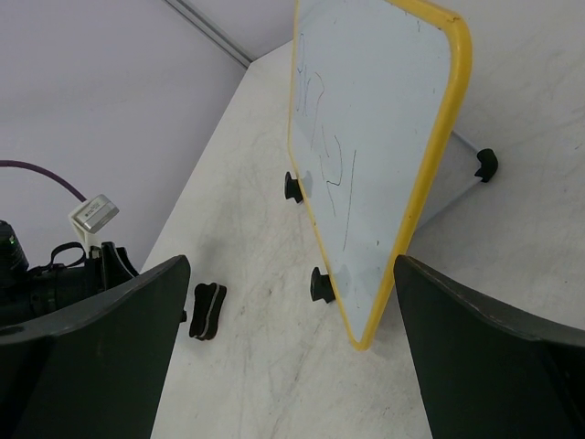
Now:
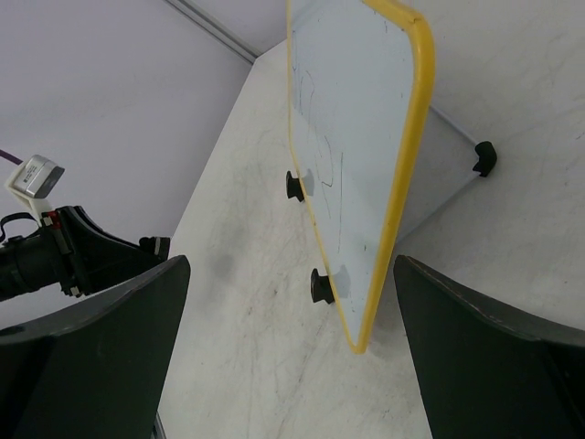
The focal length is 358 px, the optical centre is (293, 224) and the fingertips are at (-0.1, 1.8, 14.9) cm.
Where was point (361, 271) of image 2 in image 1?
[371, 267]
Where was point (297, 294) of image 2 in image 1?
[293, 293]
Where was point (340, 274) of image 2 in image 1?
[341, 273]
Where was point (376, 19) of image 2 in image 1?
[405, 19]
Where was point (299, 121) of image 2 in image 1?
[302, 122]
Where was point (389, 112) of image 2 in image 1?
[418, 108]
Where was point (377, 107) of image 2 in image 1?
[403, 105]
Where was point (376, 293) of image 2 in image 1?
[386, 289]
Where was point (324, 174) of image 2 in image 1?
[331, 173]
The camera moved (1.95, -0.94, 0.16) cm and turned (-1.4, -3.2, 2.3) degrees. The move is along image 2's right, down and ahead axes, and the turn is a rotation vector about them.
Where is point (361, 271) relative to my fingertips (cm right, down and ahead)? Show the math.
In image 1: (371, 267)
Lens distortion: small
With the camera's turn undone = (371, 267) rotated by (1.4, 3.2, -2.3) degrees = (394, 255)
Shift in x = 394 − 361 = 33 px
Pixels from centre = 394 − 293 = 101 px
Depth = (focal length × move right − pixels from centre × move ahead) / shift = (358 × 1.95 − 101 × 0.16) / 33 = (698.1 − 16.16) / 33 = 681.94 / 33 = 20.7 cm
Right of the camera = (x − centre x) × depth / focal length = (361 − 293) × 20.7 / 358 = 3.9 cm
Down from the camera = (y − centre y) × depth / focal length = (271 − 224) × 20.7 / 358 = 2.7 cm
From the fingertips = (right, down, depth) − fingertips = (3.9, 2.7, 20.7) − (-0.1, 1.8, 14.9) = (4.0, 0.9, 5.8) cm
Between the fingers? no
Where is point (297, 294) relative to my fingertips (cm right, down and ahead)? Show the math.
In image 1: (293, 293)
Lens distortion: small
With the camera's turn undone = (293, 293) rotated by (1.4, 3.2, -2.3) degrees = (316, 284)
Shift in x = 316 − 297 = 19 px
Pixels from centre = 316 − 293 = 23 px
Depth = (focal length × move right − pixels from centre × move ahead) / shift = (358 × 1.95 − 23 × 0.16) / 19 = (698.1 − 3.68) / 19 = 694.42 / 19 = 36.5 cm
Right of the camera = (x − centre x) × depth / focal length = (297 − 293) × 36.5 / 358 = 0.4 cm
Down from the camera = (y − centre y) × depth / focal length = (294 − 224) × 36.5 / 358 = 7.1 cm
From the fingertips = (right, down, depth) − fingertips = (0.4, 7.1, 36.5) − (-0.1, 1.8, 14.9) = (0.5, 5.3, 21.6) cm
Between the fingers? no
